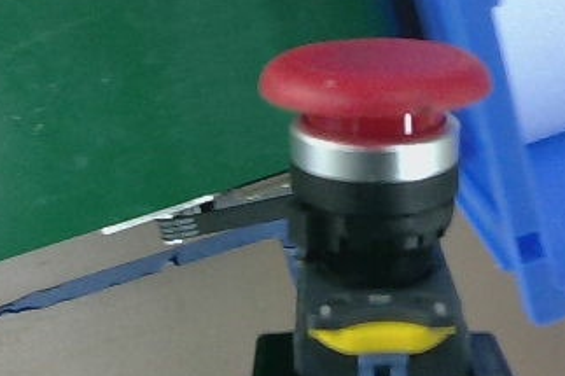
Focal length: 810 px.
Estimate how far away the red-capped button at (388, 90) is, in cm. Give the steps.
Actual size ≈ 4.1 cm
Opposite edges: (261, 90), (488, 90)
Size in pixels = 488 - 261 = 227 px
Distance from the camera = focal length × actual size / size in pixels = 810 × 4.1 / 227 = 14.6 cm
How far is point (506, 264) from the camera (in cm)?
27.3
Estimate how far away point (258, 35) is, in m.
0.305
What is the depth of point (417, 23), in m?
0.329
